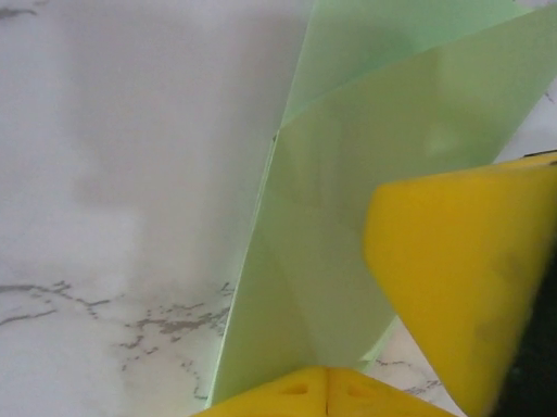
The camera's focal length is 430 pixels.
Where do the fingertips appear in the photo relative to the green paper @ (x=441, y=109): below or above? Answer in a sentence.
The fingertips appear below the green paper @ (x=441, y=109) in the photo.
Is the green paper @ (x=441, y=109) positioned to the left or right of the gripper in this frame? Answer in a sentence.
From the hand's current position, the green paper @ (x=441, y=109) is to the right.
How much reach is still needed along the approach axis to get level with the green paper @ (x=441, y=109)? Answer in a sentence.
The approach-axis offset between the TCP and the green paper @ (x=441, y=109) is 2 inches.
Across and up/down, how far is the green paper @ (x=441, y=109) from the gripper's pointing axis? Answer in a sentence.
The alignment correction needed for the green paper @ (x=441, y=109) in the gripper's frame is 1 inch right and 2 inches up.
